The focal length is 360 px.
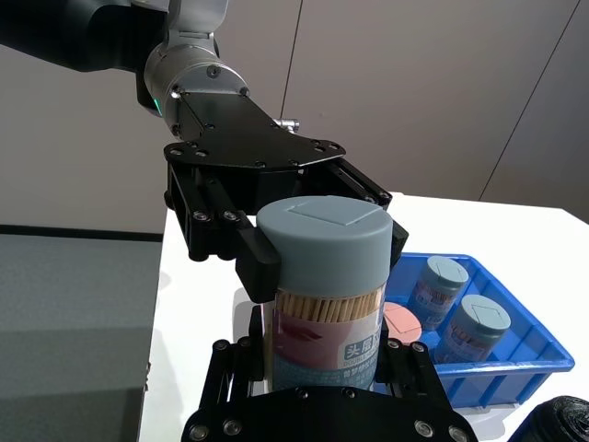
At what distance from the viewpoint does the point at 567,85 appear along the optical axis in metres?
1.462

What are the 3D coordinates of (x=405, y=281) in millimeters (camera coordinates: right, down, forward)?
(140, 74, 461)

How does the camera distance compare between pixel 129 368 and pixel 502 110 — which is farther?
pixel 502 110

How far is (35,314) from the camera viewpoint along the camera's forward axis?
1.112 meters

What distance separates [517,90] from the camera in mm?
1448

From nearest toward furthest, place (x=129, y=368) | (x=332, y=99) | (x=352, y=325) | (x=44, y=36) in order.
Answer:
(x=352, y=325) < (x=44, y=36) < (x=129, y=368) < (x=332, y=99)

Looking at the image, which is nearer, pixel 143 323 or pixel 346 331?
pixel 346 331

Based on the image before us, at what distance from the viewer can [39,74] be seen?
1.144 metres

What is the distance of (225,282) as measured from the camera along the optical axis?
45.0cm

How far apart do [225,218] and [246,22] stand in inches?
49.85

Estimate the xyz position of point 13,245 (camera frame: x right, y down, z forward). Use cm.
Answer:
(-106.5, 8.3, 134.8)

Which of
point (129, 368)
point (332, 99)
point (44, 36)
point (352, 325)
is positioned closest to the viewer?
point (352, 325)

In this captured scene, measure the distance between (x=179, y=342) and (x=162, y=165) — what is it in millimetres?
1125

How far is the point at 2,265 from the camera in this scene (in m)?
1.255

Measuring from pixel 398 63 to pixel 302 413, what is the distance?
4.713ft

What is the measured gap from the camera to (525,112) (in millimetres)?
1502

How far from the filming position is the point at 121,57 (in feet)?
1.058

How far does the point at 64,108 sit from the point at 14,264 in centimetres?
58.1

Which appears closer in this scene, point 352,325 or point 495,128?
point 352,325

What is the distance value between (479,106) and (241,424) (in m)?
1.643

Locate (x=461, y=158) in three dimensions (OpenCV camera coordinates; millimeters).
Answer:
(725, -282, 1575)

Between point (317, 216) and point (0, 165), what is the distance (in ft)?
5.178

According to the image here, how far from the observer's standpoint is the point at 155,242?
147.6cm
